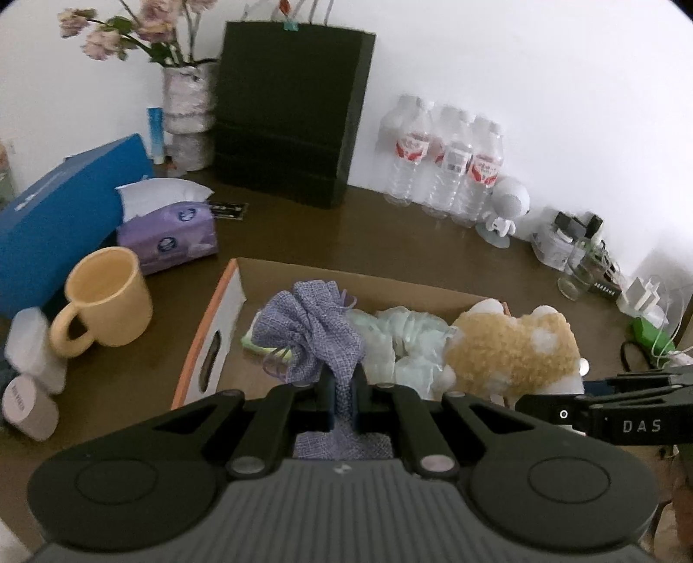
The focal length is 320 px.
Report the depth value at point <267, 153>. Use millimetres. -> approximately 541 mm
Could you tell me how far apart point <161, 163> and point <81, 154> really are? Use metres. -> approximately 0.255 m
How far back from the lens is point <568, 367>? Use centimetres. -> approximately 16.3 cm
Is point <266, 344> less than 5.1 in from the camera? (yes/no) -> no
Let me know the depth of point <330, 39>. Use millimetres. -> approximately 380 mm
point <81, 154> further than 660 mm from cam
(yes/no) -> no
